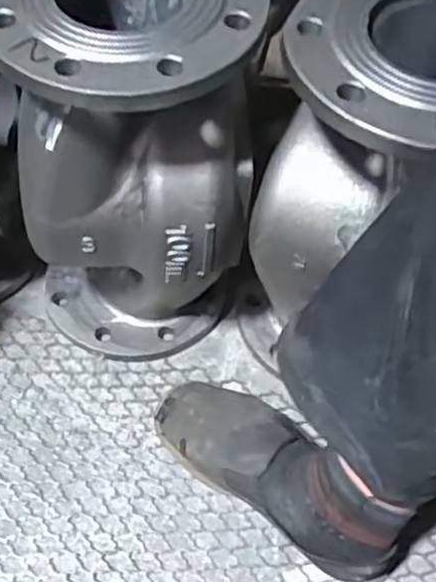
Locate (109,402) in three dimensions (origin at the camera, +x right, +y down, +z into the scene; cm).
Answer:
(-11.7, 12.0, 75.8)

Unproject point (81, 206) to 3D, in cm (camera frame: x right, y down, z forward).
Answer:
(-11.6, -7.1, 60.9)

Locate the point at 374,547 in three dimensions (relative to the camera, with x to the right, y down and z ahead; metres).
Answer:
(0.132, 0.217, 0.600)

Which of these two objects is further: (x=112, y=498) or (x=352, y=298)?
(x=112, y=498)

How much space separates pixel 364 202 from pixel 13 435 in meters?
0.42

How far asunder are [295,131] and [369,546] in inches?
13.95

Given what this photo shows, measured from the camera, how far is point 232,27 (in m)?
0.53

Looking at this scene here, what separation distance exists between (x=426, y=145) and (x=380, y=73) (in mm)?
64

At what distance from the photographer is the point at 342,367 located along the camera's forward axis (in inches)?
20.34

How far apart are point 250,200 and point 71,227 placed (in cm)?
15.8

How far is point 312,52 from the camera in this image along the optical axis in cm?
50.7

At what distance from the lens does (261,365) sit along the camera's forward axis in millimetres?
797

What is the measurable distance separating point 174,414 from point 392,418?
0.28 m

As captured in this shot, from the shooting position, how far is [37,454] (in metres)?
0.71

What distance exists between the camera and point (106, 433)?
0.74 meters

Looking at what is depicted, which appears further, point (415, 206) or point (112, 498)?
point (112, 498)

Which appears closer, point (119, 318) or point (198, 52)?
point (198, 52)

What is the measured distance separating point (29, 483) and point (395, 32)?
0.52 m

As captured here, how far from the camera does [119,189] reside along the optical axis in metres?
0.60

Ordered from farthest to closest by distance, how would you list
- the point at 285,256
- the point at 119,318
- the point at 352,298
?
1. the point at 119,318
2. the point at 285,256
3. the point at 352,298

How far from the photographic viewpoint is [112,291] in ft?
2.59

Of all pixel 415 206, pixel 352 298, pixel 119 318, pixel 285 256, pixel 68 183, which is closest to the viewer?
pixel 415 206

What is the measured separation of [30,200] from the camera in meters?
0.61
